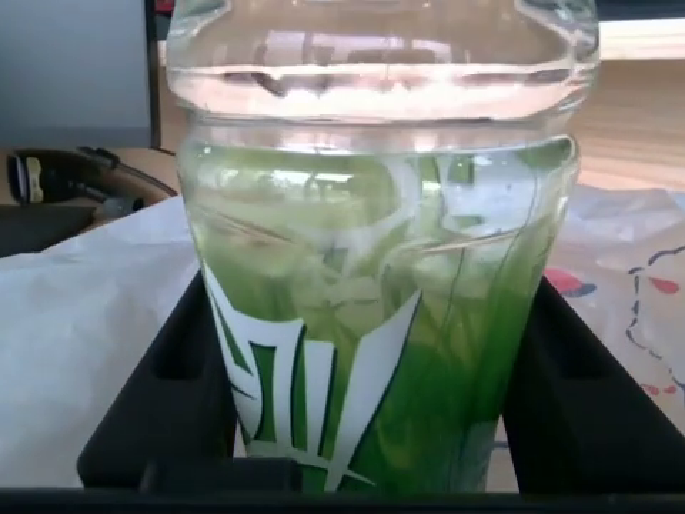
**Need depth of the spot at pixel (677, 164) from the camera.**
35.4 cm or so.

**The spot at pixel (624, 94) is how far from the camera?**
34.8 cm from the camera.

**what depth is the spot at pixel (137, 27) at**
Around 35.1 cm.

